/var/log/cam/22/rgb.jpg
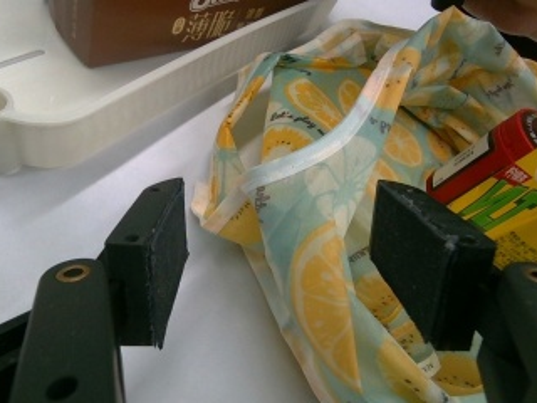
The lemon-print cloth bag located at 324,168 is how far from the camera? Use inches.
5.2
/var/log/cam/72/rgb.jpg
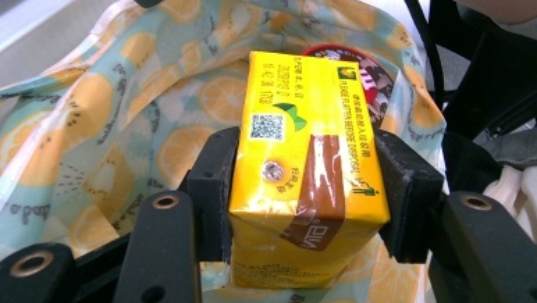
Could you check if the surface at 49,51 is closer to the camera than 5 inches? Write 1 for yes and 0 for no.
0
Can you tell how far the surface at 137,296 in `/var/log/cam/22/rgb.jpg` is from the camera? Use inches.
2.8
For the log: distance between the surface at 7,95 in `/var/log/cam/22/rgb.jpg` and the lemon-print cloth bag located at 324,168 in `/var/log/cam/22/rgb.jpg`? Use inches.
4.8
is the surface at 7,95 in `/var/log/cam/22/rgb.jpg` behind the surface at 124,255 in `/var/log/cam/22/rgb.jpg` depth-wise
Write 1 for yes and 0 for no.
1
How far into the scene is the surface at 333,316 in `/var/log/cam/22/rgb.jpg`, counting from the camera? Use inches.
4.5
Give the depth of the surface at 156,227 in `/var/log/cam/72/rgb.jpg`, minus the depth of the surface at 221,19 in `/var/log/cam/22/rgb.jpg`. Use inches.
-6.6
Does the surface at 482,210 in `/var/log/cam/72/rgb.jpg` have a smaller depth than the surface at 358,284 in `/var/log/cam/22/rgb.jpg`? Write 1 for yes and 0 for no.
1
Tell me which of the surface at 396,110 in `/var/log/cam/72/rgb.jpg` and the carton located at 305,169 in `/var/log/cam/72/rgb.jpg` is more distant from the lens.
surface at 396,110 in `/var/log/cam/72/rgb.jpg`
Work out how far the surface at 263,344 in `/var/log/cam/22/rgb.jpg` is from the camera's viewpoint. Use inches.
6.4
